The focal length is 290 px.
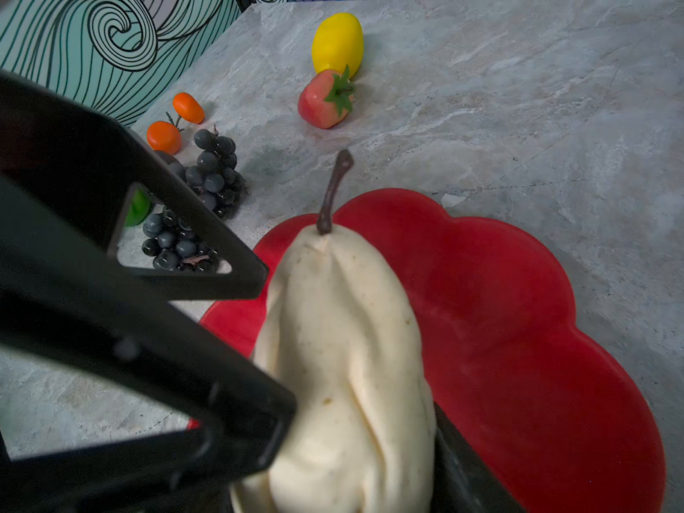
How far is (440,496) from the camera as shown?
0.07m

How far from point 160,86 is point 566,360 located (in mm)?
736

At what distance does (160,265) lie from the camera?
0.28 meters

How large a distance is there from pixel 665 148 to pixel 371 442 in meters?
0.34

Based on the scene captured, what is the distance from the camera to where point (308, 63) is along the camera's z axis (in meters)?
0.44

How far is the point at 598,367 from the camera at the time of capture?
0.485 ft

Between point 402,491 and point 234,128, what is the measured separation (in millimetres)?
438

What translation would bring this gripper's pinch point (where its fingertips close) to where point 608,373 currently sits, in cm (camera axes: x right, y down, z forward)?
(13.1, 0.3, 4.9)

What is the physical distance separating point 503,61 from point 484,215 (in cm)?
20.4

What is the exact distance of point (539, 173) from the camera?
26.3 centimetres

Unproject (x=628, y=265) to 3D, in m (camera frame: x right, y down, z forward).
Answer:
(0.201, 0.006, 0.212)

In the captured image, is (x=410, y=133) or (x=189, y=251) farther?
(x=410, y=133)

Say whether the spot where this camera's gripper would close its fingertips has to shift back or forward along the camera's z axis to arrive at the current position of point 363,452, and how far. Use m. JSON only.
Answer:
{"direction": "back", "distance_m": 0.032}

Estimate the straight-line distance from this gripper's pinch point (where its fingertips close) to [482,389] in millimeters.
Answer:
137

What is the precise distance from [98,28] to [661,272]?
0.77 meters

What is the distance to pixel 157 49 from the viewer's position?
21.13 inches

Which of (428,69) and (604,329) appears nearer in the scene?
(604,329)

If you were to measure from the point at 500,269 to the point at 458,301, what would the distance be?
0.114ft

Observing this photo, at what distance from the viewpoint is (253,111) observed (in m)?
0.41

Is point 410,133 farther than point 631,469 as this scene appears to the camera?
Yes

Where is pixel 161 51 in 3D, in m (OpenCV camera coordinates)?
(-0.355, -0.374, 0.542)

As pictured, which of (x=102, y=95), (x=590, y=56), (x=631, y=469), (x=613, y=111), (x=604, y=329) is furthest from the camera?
(x=102, y=95)

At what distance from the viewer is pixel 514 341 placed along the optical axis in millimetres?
184

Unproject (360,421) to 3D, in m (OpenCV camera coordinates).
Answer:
(0.004, 0.035, 0.066)

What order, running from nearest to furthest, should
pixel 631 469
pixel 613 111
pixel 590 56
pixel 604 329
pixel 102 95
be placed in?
pixel 631 469
pixel 604 329
pixel 613 111
pixel 590 56
pixel 102 95

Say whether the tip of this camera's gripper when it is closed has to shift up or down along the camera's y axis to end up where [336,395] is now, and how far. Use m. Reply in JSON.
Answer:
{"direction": "up", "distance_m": 0.020}

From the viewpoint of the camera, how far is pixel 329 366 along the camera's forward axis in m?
0.07
